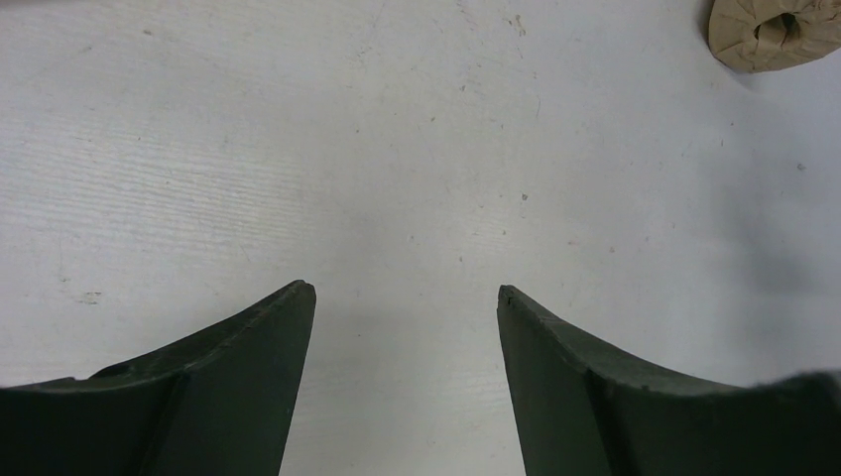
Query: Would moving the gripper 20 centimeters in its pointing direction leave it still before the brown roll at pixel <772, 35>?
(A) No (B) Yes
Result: B
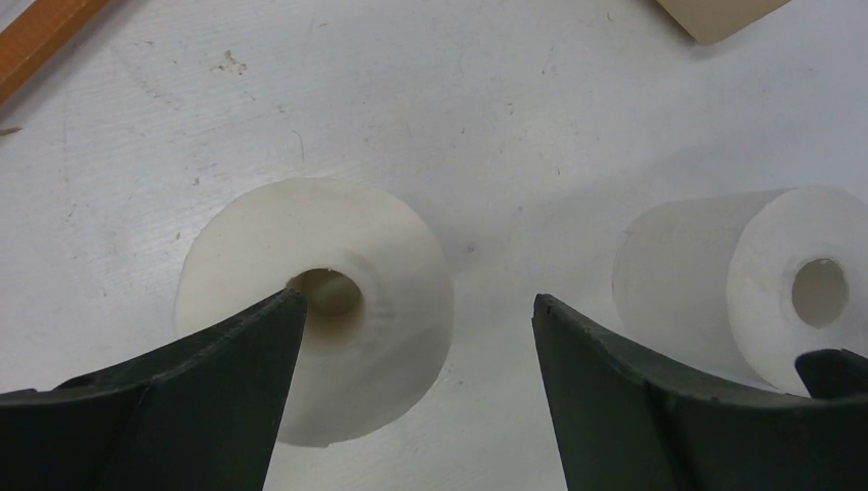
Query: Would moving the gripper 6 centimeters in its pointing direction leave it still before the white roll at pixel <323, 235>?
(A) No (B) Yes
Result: A
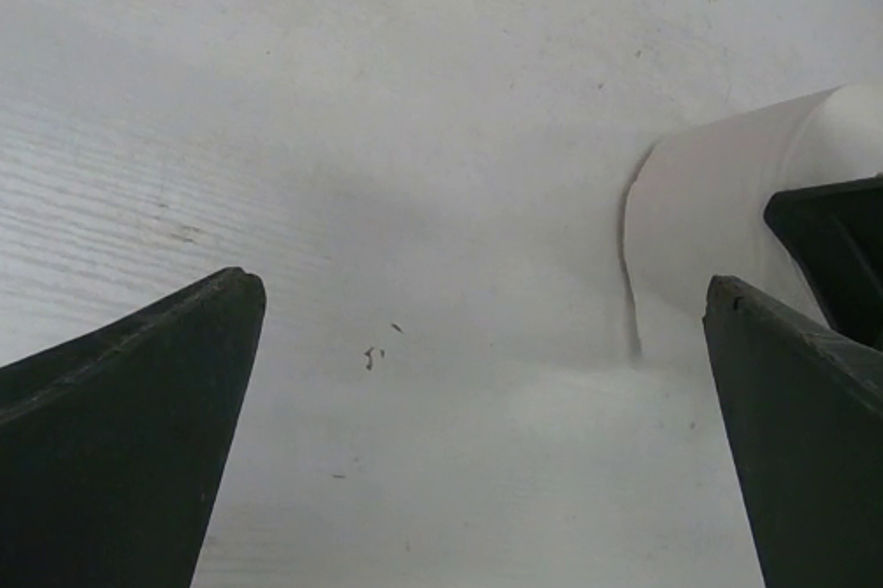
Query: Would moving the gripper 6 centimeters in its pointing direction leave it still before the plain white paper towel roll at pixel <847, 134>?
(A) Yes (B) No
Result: A
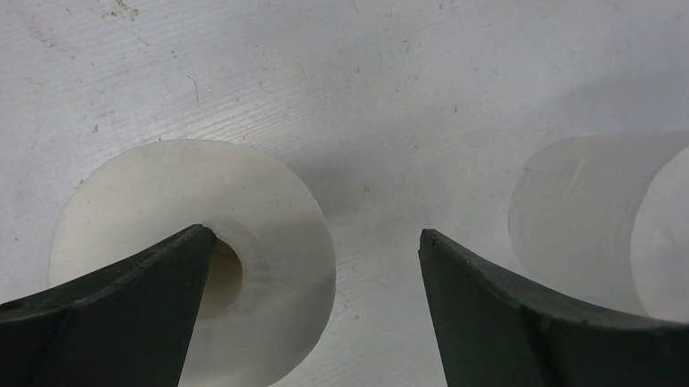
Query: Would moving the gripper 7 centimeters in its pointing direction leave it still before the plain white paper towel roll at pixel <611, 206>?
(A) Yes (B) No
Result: B
